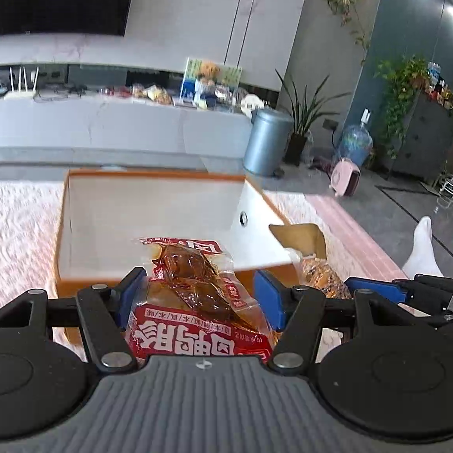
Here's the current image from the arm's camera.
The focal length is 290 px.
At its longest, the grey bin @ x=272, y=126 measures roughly 0.42 meters.
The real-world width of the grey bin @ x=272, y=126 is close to 0.23 meters.
